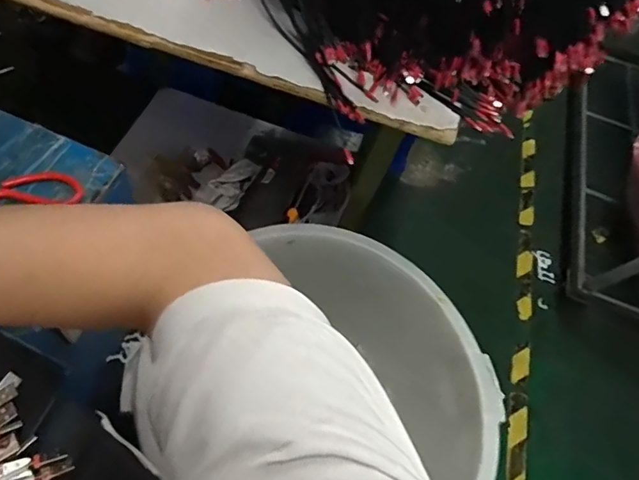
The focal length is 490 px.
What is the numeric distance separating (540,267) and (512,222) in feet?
0.541

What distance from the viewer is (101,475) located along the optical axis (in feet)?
1.659

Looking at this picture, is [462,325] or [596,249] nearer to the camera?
[462,325]

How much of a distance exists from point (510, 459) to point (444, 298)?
0.685 meters

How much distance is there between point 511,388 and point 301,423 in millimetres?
1397

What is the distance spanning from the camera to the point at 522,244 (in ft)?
5.412

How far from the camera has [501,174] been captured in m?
1.735

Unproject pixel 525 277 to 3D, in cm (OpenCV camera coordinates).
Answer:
(60.5, 10.1, 159.6)

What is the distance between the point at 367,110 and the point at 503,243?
1130mm

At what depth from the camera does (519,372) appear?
1.434 metres

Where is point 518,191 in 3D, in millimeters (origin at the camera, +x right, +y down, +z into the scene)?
(653, -177, 1748)

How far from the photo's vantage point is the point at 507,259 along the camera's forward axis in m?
1.608

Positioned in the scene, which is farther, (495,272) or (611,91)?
(611,91)

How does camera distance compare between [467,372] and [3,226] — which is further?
[467,372]

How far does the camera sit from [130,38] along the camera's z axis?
2.094ft

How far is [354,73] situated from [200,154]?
796 mm

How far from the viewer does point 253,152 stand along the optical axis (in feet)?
4.523

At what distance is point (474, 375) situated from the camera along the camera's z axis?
79.3 centimetres

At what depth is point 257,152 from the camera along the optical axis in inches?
54.52

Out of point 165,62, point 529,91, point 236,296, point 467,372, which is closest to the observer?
point 236,296

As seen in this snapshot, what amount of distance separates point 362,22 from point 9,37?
126.3 centimetres

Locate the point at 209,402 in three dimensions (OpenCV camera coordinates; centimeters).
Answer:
(-4.2, 5.9, 18.1)

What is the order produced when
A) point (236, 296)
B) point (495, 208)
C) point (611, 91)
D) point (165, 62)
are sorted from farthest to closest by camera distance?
point (611, 91), point (495, 208), point (165, 62), point (236, 296)
